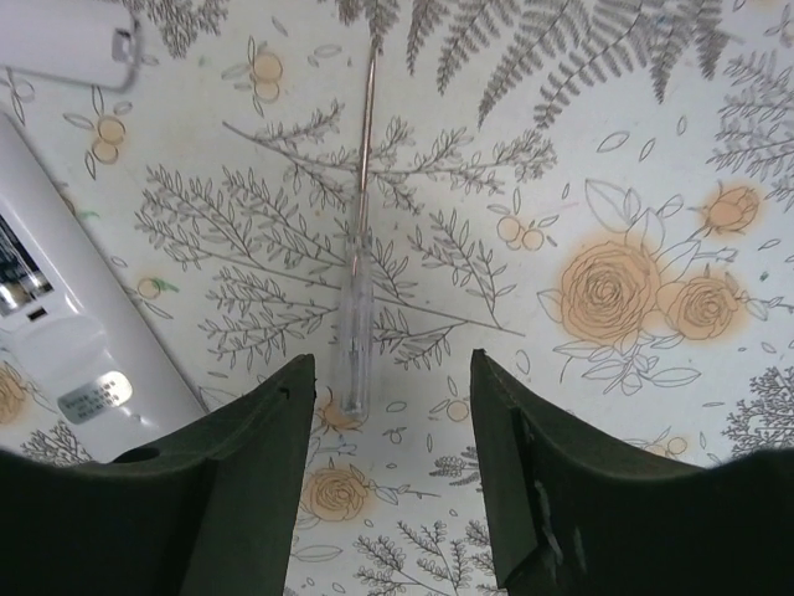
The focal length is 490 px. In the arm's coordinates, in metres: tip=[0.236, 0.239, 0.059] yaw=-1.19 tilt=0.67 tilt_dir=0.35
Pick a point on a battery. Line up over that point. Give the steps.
Battery: at (22, 282)
Spot straight below the gripper: (392, 328)
Offset right in the picture ≈ -0.126 m
Offset up in the picture ≈ 0.022 m
Picture right, in the arm's axes = (cos(yaw), sin(yaw)) = (cos(-1.19), sin(-1.19)) = (0.372, -0.928)
Picture up, in the arm's axes = (-sin(yaw), cos(yaw)) = (0.928, 0.372)
Move = offset right × picture right + offset up × picture up = -0.126 × (0.372, -0.928) + 0.022 × (0.928, 0.372) = (-0.026, 0.125) m
New position = tip + move = (0.236, 0.239) + (-0.026, 0.125) = (0.210, 0.364) m
Length of the move = √((-0.026)² + 0.125²) = 0.128 m
Lined up before moving (within 0.02 m)? 0.128 ≥ 0.02, so no
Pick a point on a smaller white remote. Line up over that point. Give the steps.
Smaller white remote: at (67, 40)
Spot straight below the gripper: (392, 328)
Offset right in the picture ≈ -0.107 m
Offset up in the picture ≈ 0.101 m
Picture right, in the arm's axes = (cos(yaw), sin(yaw)) = (cos(-1.19), sin(-1.19)) = (0.372, -0.928)
Picture up, in the arm's axes = (-sin(yaw), cos(yaw)) = (0.928, 0.372)
Move = offset right × picture right + offset up × picture up = -0.107 × (0.372, -0.928) + 0.101 × (0.928, 0.372) = (0.054, 0.137) m
New position = tip + move = (0.236, 0.239) + (0.054, 0.137) = (0.290, 0.376) m
Length of the move = √(0.054² + 0.137²) = 0.147 m
Lined up before moving (within 0.02 m)? 0.147 ≥ 0.02, so no
